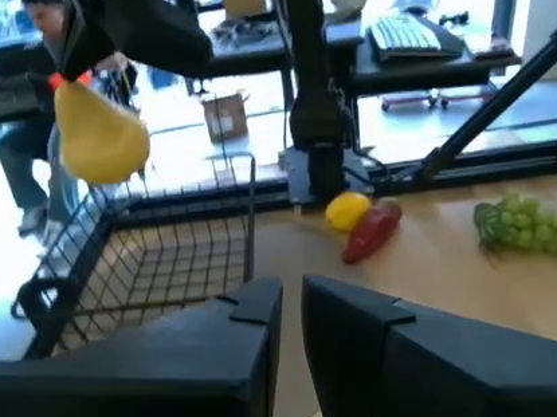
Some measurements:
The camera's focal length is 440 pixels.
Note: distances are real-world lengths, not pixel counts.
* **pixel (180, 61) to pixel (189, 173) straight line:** 573 millimetres.
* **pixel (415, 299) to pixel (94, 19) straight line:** 424 millimetres.
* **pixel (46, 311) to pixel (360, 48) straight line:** 1019 millimetres.
